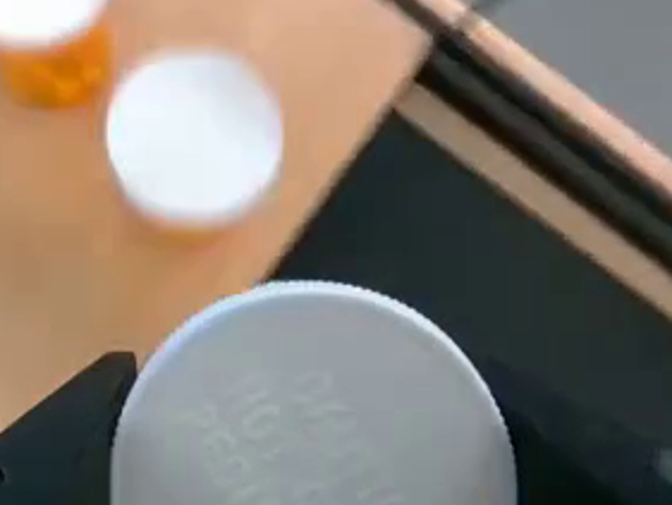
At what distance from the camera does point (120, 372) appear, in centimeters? 9.4
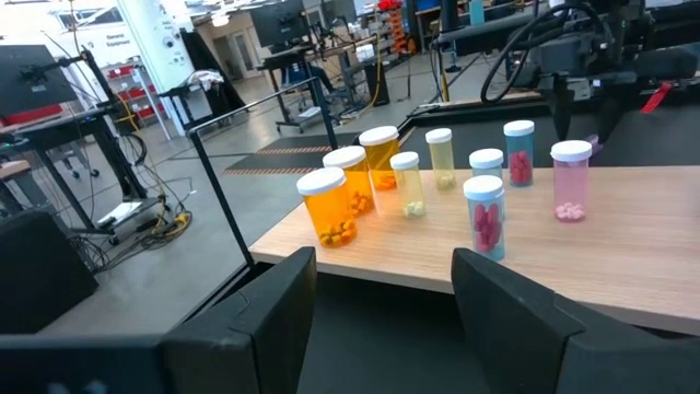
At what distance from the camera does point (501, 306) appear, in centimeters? 7.8
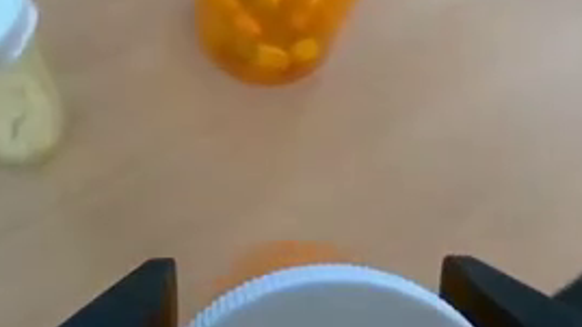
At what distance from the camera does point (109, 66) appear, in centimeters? 18.0
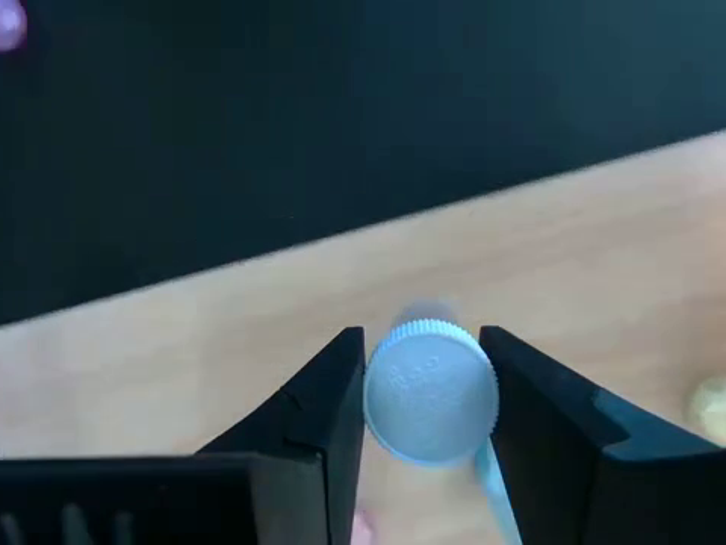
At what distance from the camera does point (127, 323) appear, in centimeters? 18.0
